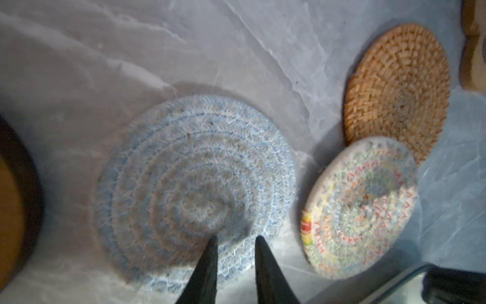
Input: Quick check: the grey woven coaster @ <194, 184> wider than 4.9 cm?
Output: yes
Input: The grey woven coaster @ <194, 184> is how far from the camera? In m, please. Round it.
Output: That's 0.09 m.
